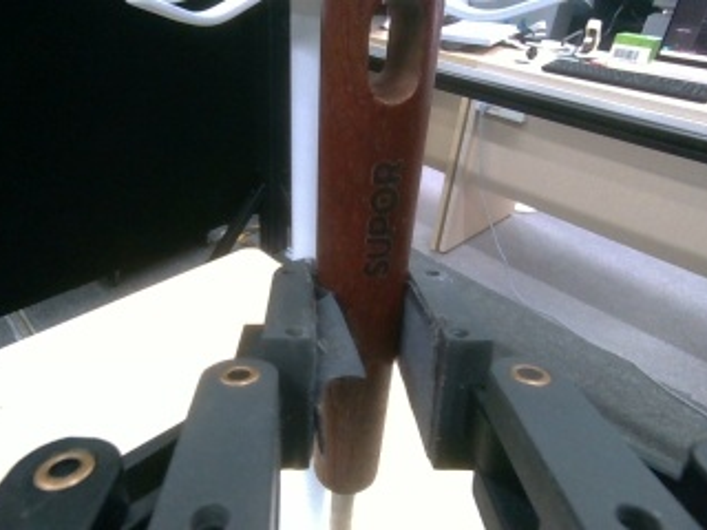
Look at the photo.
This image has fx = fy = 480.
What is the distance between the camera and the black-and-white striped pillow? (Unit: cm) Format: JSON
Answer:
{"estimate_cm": null}
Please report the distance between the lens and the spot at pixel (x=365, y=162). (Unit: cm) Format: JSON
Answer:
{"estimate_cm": 8.3}
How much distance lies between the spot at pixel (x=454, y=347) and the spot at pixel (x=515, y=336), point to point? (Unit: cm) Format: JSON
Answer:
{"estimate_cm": 153.5}
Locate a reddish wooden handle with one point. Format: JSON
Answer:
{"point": [374, 221]}
